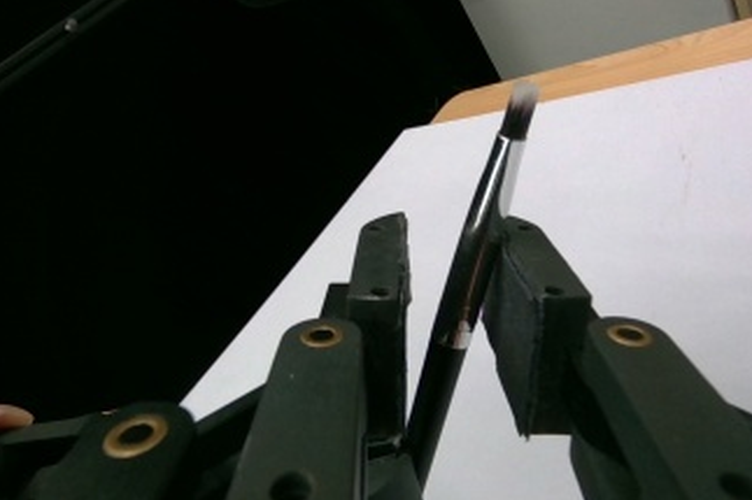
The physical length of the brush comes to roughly 0.080 meters.
